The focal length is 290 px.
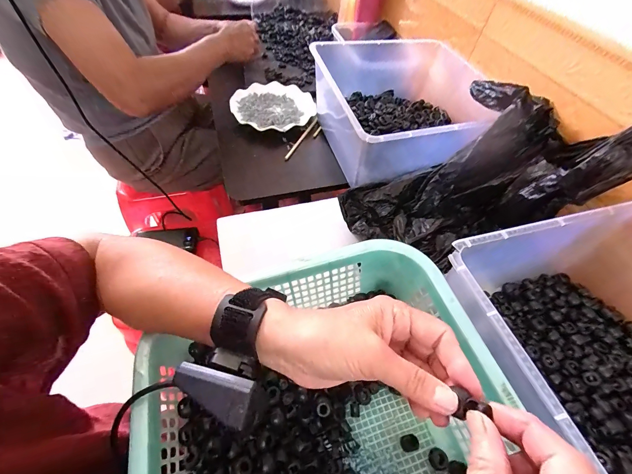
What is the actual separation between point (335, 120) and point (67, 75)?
21.30 inches

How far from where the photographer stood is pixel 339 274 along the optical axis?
1.086 ft

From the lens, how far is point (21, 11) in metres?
0.452

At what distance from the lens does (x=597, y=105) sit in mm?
381

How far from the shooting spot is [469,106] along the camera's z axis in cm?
58.1

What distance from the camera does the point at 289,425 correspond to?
27.9 centimetres

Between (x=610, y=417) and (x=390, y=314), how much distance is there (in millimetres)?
309

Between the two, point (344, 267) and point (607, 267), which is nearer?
point (344, 267)

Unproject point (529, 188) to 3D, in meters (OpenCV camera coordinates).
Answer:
(0.281, -0.064, 0.378)

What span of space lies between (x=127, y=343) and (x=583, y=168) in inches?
34.77

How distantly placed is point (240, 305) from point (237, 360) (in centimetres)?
4.3

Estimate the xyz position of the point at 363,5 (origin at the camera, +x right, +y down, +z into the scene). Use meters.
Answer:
(0.131, -0.638, 0.788)

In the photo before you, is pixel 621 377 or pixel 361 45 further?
pixel 361 45

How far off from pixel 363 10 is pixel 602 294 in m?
0.856

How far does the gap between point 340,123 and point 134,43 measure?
580 mm

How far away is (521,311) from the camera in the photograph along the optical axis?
387 mm

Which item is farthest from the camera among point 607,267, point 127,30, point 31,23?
point 127,30

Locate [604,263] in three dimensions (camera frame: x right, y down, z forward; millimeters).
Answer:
(399, 37, 395)

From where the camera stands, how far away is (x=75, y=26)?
0.453 m

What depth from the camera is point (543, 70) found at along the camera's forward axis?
0.436 m

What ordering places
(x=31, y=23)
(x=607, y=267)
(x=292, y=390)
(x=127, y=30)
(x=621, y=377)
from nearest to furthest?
(x=292, y=390) → (x=621, y=377) → (x=607, y=267) → (x=31, y=23) → (x=127, y=30)

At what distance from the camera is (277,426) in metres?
0.276

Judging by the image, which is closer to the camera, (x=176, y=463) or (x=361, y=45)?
(x=176, y=463)
